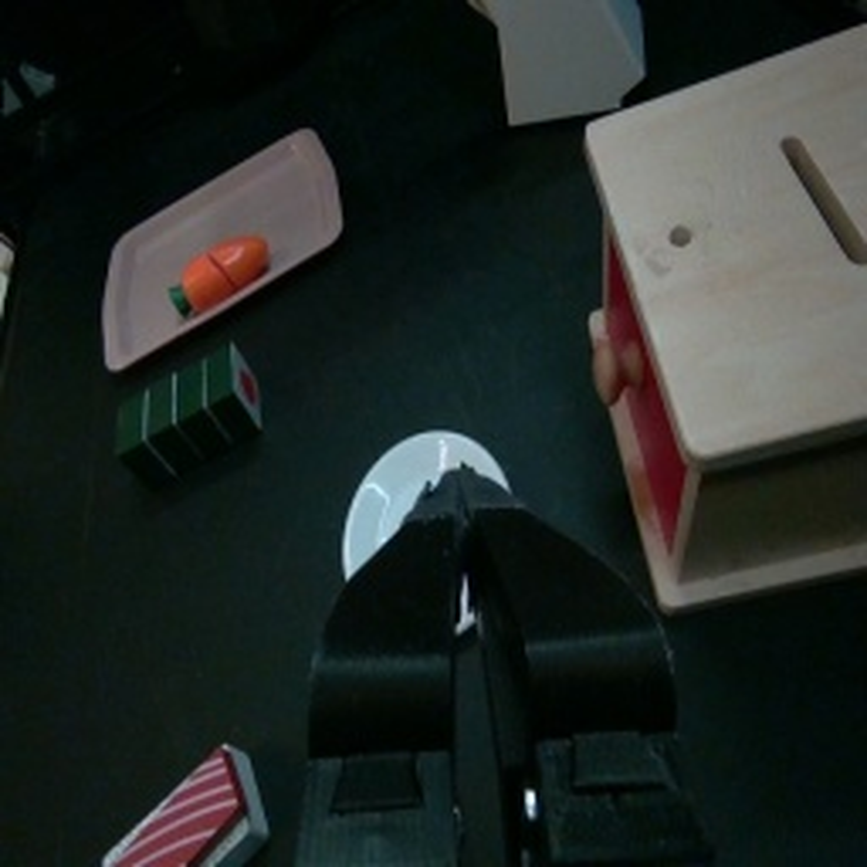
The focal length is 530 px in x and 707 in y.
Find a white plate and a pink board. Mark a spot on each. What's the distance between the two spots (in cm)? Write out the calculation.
White plate: at (381, 502), depth ≈ 31.9 cm
Pink board: at (286, 194), depth ≈ 49.6 cm
Offset in the image plane ≈ 22.8 cm
Depth offset = 49.6 - 31.9 = 17.7 cm
Straight-line distance = sqrt(offset in the image plane^2 + depth offset^2) = sqrt(22.8^2 + 17.7^2) = 28.9 cm
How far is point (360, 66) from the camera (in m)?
0.56
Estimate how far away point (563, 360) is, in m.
0.33
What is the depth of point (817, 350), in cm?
19.0
